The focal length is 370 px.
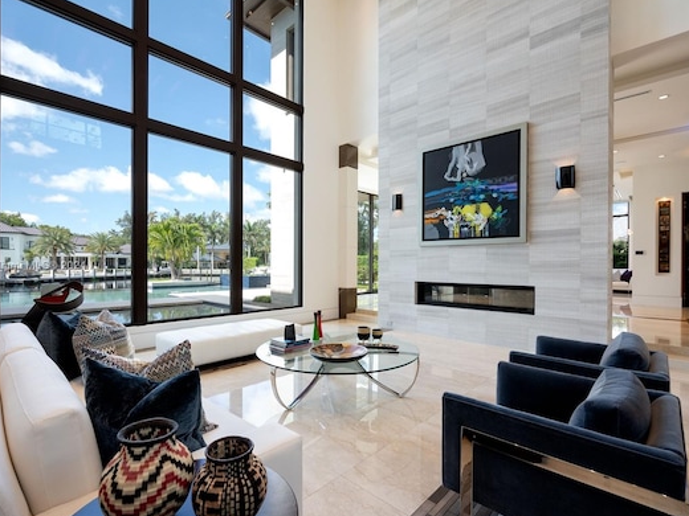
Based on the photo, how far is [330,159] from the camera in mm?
7018

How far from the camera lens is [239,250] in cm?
559

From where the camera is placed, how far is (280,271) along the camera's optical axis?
646cm

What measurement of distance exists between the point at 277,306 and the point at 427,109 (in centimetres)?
394

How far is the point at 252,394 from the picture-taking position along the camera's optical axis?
3.16 meters

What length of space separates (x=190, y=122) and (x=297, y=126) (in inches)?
79.9

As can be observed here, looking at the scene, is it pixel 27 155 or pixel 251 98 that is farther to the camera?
pixel 251 98

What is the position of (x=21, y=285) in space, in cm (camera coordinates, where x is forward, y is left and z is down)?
(389, 344, 29)

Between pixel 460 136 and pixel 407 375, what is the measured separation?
11.3 ft

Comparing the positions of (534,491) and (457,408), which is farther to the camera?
(457,408)

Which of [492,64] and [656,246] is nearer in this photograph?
[492,64]

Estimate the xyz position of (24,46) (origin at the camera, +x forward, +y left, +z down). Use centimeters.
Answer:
(388, 335, -221)

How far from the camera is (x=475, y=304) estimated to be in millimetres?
5201

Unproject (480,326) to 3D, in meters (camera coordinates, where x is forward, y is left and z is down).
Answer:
(5.05, -1.86, 0.94)

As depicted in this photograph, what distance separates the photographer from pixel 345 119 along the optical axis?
716cm

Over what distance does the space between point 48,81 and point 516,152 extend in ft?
17.9

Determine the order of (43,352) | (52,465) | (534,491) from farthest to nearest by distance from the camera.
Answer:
(43,352) > (534,491) > (52,465)

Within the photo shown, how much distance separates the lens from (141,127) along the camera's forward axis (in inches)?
180

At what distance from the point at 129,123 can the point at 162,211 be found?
3.58 feet

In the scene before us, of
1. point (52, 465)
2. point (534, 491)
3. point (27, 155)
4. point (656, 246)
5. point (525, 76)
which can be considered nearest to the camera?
point (52, 465)

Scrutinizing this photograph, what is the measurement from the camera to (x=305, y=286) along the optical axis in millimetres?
6541

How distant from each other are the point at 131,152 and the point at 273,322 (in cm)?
272

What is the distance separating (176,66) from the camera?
508 centimetres
